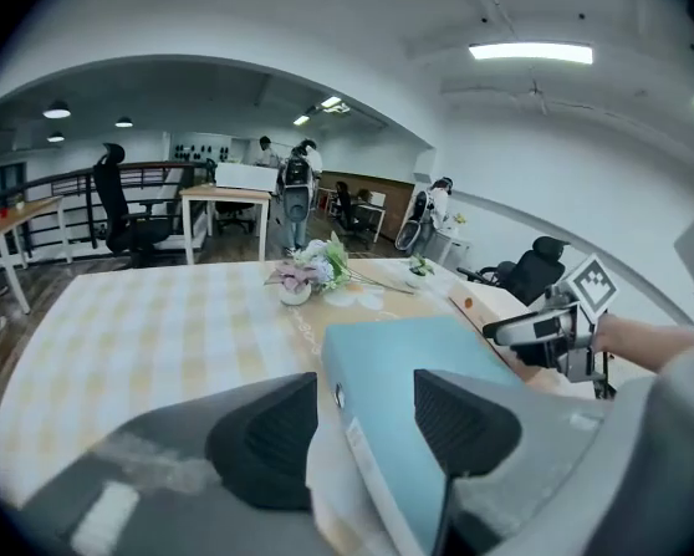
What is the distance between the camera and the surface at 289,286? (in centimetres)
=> 28.5 cm.
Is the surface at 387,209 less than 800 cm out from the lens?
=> Yes.
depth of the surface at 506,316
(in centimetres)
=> 34.7 cm.
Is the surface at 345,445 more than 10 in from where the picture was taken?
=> No.
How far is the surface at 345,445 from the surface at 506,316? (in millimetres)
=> 431 mm.
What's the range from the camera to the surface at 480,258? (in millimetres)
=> 2475 mm.
